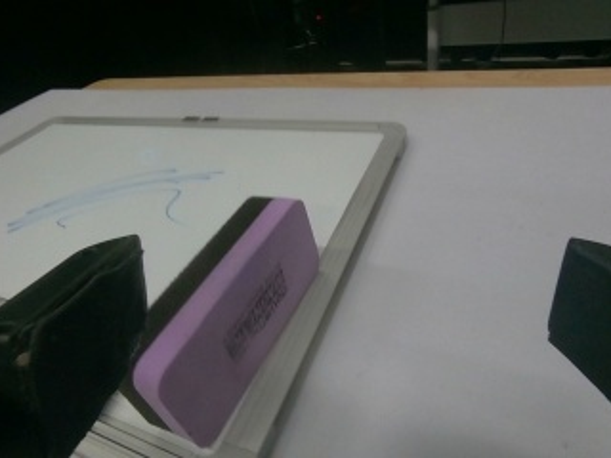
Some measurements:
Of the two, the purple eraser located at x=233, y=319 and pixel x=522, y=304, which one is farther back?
Pixel x=522, y=304

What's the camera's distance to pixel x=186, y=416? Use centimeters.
~15.0 cm

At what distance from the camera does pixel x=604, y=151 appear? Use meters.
~0.289 m

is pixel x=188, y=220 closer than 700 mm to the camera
Yep

